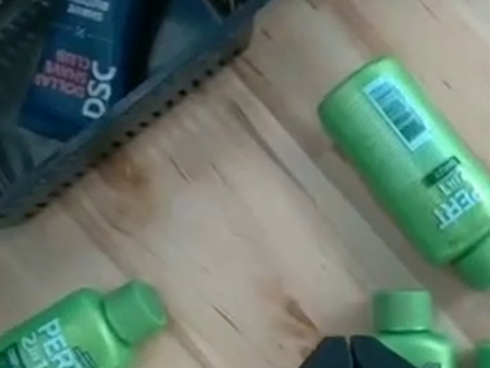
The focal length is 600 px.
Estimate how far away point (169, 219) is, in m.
0.261
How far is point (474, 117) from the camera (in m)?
0.251
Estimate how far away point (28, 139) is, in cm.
26.7
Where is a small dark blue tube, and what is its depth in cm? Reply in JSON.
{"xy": [91, 67], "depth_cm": 25.2}
